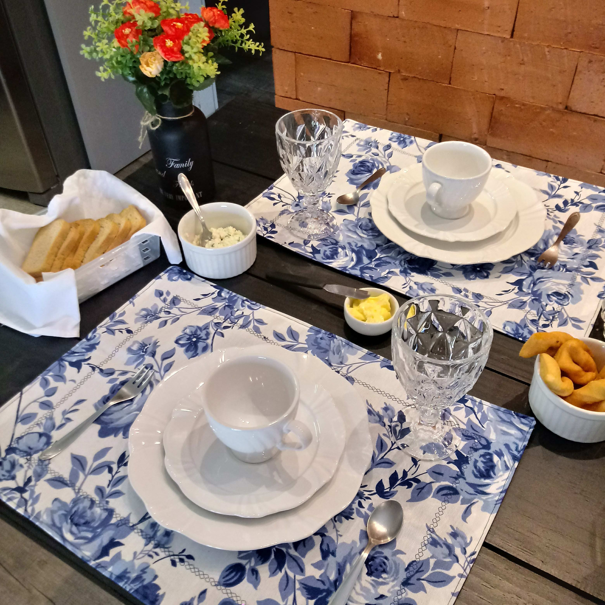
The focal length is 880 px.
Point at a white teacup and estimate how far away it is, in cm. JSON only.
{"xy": [254, 407], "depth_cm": 81.3}
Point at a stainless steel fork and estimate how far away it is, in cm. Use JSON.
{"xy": [115, 399], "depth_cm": 87.1}
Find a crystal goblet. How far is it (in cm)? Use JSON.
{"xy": [438, 366], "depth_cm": 78.4}
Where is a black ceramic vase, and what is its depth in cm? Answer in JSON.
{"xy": [182, 153], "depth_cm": 107.7}
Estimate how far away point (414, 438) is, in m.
0.845
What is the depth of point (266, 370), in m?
0.799
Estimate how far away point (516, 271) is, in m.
1.016
